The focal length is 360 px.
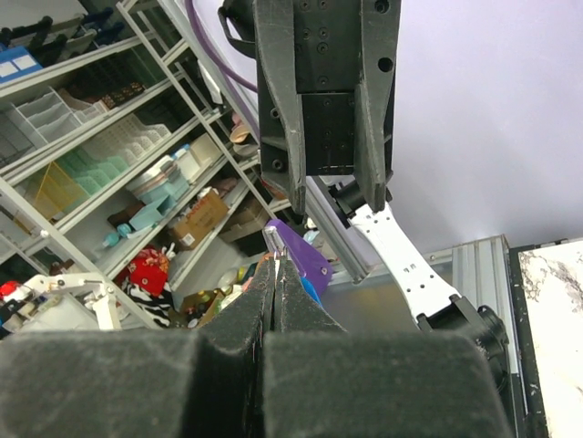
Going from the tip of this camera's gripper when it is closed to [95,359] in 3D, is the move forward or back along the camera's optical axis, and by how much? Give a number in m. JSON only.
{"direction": "back", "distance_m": 0.117}

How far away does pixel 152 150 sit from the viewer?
2.280 metres

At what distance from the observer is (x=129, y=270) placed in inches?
74.85

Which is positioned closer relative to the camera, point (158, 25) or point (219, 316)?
point (219, 316)

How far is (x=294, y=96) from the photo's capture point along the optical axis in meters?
0.178

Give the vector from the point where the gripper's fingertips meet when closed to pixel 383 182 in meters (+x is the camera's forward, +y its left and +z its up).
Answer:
(0.005, -0.045, 0.036)

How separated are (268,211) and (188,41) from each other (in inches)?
86.49

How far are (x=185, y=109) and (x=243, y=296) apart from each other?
2.828 metres

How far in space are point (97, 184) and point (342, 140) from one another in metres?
2.025

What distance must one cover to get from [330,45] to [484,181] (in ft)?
1.707

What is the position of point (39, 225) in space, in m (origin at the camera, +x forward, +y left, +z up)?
(1.608, 1.157, -0.022)

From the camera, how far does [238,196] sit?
2.708 m

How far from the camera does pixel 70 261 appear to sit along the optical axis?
1.914 meters

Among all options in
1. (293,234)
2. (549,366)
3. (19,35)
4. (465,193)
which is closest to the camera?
(549,366)

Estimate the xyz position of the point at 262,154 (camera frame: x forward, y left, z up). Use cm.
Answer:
(21.6, 1.9, 4.0)

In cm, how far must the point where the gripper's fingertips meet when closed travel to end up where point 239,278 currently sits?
252.3

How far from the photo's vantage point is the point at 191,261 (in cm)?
218.6

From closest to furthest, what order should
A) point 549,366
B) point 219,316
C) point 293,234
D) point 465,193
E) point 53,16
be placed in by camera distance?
point 219,316 → point 549,366 → point 465,193 → point 293,234 → point 53,16

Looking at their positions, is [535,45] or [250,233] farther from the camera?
[250,233]

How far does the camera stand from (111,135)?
2284mm

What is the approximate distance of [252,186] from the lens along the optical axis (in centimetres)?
270.2

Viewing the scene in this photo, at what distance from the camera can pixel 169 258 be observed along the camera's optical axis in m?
2.034

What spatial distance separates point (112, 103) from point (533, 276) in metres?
2.318

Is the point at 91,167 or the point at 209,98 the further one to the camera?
the point at 209,98

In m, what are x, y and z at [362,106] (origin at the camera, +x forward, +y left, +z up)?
(0.175, -0.033, 0.056)

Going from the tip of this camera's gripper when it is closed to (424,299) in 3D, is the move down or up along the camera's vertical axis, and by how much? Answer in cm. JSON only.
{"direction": "down", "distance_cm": 7.9}

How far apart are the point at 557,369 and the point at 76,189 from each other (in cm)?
201.2
